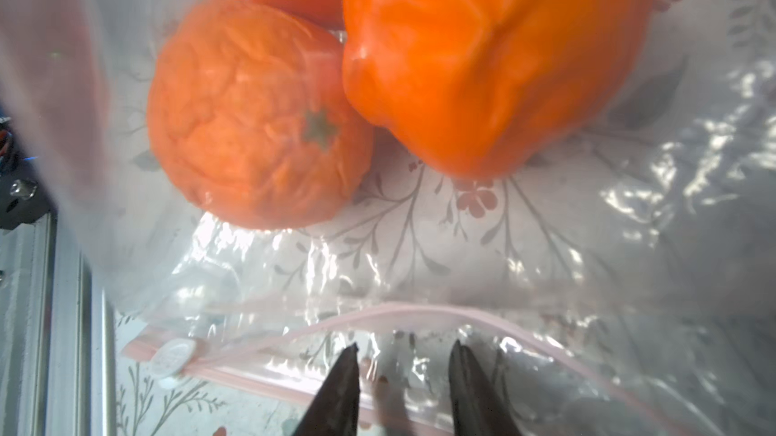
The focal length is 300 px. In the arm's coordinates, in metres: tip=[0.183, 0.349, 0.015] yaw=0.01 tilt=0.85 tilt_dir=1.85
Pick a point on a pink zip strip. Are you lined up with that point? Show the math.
Pink zip strip: at (411, 309)
Spot straight below the gripper: (416, 361)
Offset right in the picture ≈ -0.001 m
Offset up in the picture ≈ 0.015 m
Picture right, in the arm's axes = (cos(yaw), sin(yaw)) = (cos(0.01), sin(0.01)) = (1.000, 0.010)
Picture up, in the arm's axes = (-sin(yaw), cos(yaw)) = (-0.010, 1.000)
Move = offset right * picture right + offset up * picture up = -0.001 * (1.000, 0.010) + 0.015 * (-0.010, 1.000) = (-0.001, 0.015) m
Goal = tip + move = (0.183, 0.349) + (-0.001, 0.015) = (0.182, 0.364) m
Distance to move = sqrt((-0.001)^2 + 0.015^2) = 0.015 m
Lined up (within 0.02 m)? 0.015 < 0.02, so yes
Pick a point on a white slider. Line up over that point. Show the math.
White slider: at (174, 359)
Spot straight below the gripper: (416, 361)
Offset right in the picture ≈ -0.108 m
Offset up in the picture ≈ -0.005 m
Picture right, in the arm's axes = (cos(yaw), sin(yaw)) = (cos(0.01), sin(0.01)) = (1.000, 0.010)
Picture up, in the arm's axes = (-sin(yaw), cos(yaw)) = (-0.010, 1.000)
Move = offset right * picture right + offset up * picture up = -0.108 * (1.000, 0.010) + (-0.005) * (-0.010, 1.000) = (-0.108, -0.006) m
Goal = tip + move = (0.183, 0.349) + (-0.108, -0.006) = (0.075, 0.343) m
Distance to move = sqrt((-0.108)^2 + (-0.006)^2) = 0.108 m
Lined up to begin with (within 0.02 m)? 0.108 >= 0.02, so no
